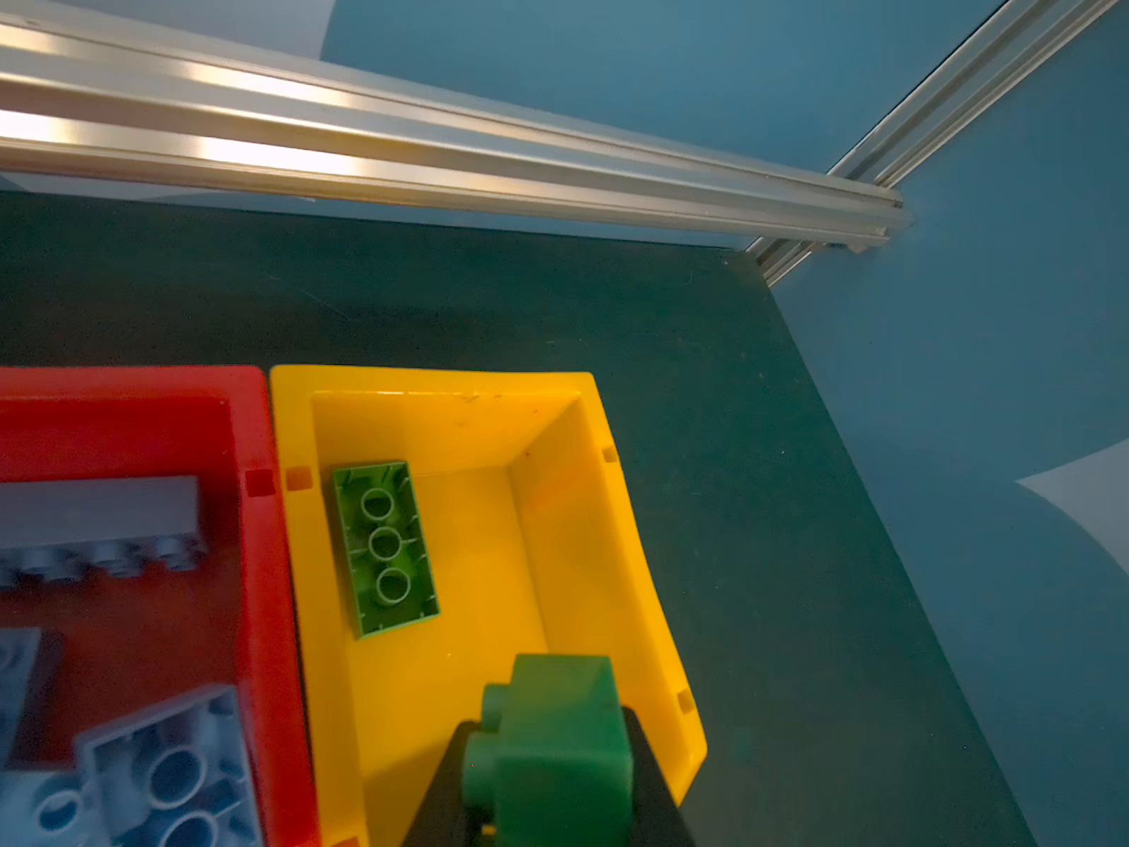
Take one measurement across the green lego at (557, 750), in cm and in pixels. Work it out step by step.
True size ≈ 2.5 cm
Edge pixels: (465, 750), (632, 750)
Size in pixels = 632 − 465 = 167 px
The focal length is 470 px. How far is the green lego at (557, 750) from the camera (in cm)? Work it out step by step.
Distance = focal length × true size / size in pixels = 470 × 2.5 / 167 = 7.0 cm
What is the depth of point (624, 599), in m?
0.17
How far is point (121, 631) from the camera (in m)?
0.16
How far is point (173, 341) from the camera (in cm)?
20.3
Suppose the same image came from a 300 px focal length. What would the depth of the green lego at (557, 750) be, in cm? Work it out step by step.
Distance = focal length × true size / size in pixels = 300 × 2.5 / 167 = 4.5 cm
